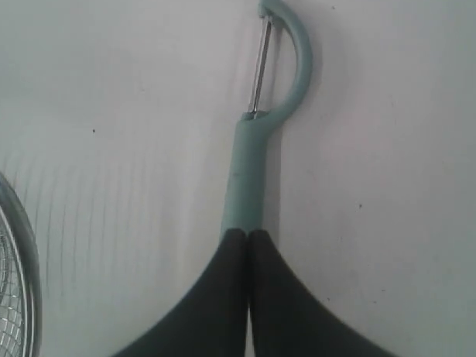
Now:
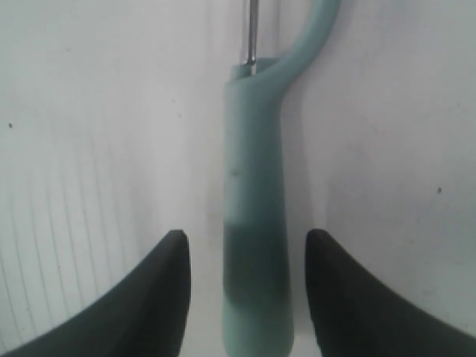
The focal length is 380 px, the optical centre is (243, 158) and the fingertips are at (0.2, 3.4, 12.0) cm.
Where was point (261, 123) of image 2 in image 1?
[256, 148]
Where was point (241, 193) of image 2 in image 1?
[237, 187]
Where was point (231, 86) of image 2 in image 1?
[241, 123]
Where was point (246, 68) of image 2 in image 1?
[251, 115]
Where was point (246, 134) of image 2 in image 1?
[246, 153]
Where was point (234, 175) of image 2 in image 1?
[236, 175]
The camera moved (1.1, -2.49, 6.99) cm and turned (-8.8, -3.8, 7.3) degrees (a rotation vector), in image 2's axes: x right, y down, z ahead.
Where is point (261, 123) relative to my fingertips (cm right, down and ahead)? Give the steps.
Same point in image 1: (256, 148)
Lens distortion: small
With the camera's turn undone = (256, 148) rotated by (8.8, 3.8, -7.3) degrees = (277, 86)
Shift in y = 86 - 123 = -37 px
Pixels from centre = 86 - 158 = -72 px
Depth = (focal length * move down - pixels from centre * move ahead) / shift = (380 * (-2.49) - (-72) * 6.99) / (-37) = (-946.2 - (-503.28)) / (-37) = -442.92 / (-37) = 12.0 cm
Right of the camera = (x - centre x) * depth / focal length = (261 - 243) * 12.0 / 380 = 0.6 cm
Down from the camera = (y - centre y) * depth / focal length = (123 - 158) * 12.0 / 380 = -1.1 cm
Offset = (right, down, depth) - fingertips = (0.6, -1.1, 12.0) - (0.2, 3.4, 12.0) = (0.4, -4.5, 0.0) cm
Would the fingertips close on that exact spot? no
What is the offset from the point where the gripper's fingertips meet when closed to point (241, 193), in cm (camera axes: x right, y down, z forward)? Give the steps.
Same point in image 1: (237, 187)
Lens distortion: small
With the camera's turn undone = (237, 187) rotated by (8.8, 3.8, -7.3) degrees = (262, 128)
Shift in y = 128 - 193 = -65 px
Pixels from centre = 128 - 158 = -30 px
Depth = (focal length * move down - pixels from centre * move ahead) / shift = (380 * (-2.49) - (-30) * 6.99) / (-65) = (-946.2 - (-209.7)) / (-65) = -736.5 / (-65) = 11.3 cm
Right of the camera = (x - centre x) * depth / focal length = (241 - 243) * 11.3 / 380 = -0.1 cm
Down from the camera = (y - centre y) * depth / focal length = (193 - 158) * 11.3 / 380 = 1.0 cm
Offset = (right, down, depth) - fingertips = (-0.1, 1.0, 11.3) - (0.2, 3.4, 12.0) = (-0.3, -2.4, -0.7) cm
Would the fingertips close on that exact spot? no
